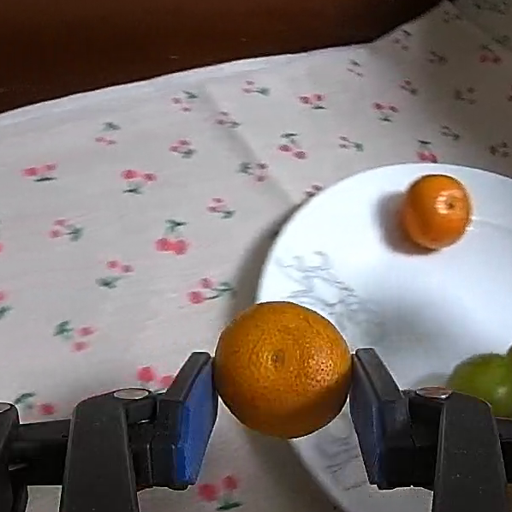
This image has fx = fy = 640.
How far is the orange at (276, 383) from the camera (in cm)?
14.7
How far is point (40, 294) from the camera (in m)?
0.23
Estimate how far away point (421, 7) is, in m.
0.41
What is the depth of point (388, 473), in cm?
10.0
